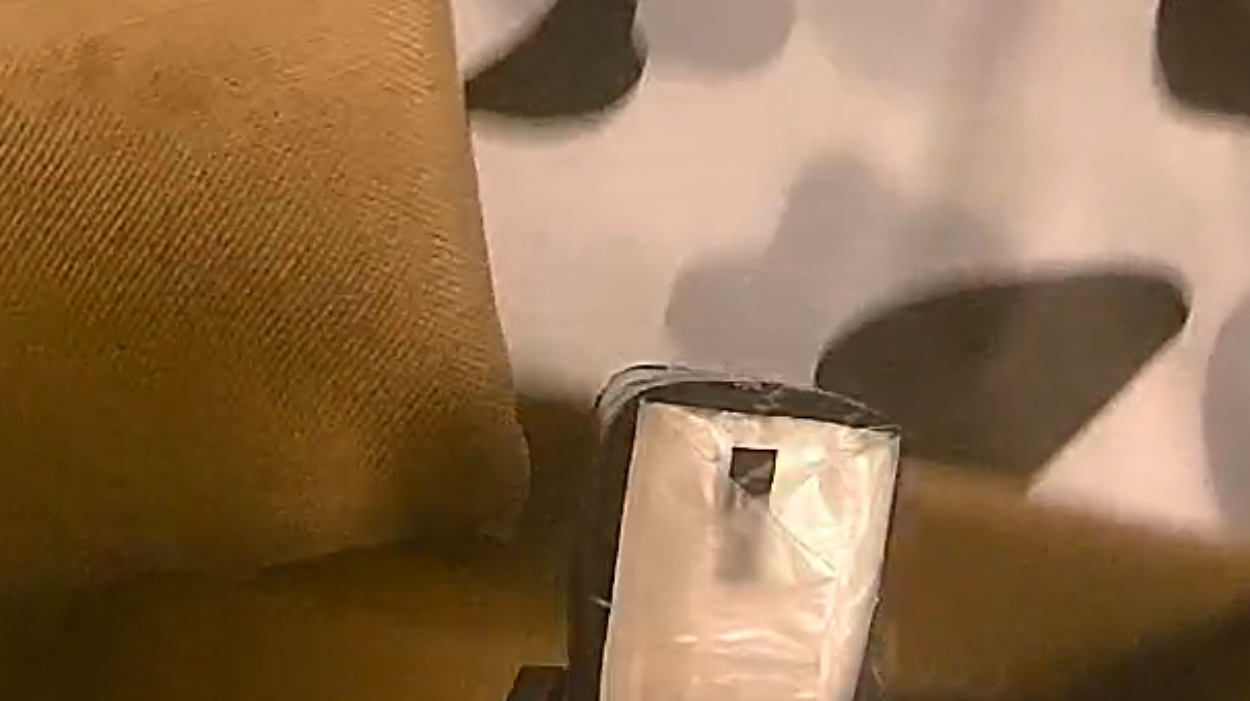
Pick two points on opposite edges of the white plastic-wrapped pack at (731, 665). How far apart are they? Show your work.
Physical size: about 2.3 cm
Opposite edges: (570, 646), (863, 681)
Apparent size = sqrt((863 - 570)^2 + (681 - 646)^2) = 295 px
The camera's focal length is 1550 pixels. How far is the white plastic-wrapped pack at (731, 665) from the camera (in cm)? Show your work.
Distance = focal length * physical size / apparent size = 1550 * 2.3 / 295 = 12.1 cm
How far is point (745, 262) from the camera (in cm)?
28.9
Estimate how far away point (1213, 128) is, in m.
0.269
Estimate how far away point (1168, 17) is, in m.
0.275
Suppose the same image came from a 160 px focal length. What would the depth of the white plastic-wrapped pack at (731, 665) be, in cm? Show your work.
Distance = focal length * physical size / apparent size = 160 * 2.3 / 295 = 1.2 cm
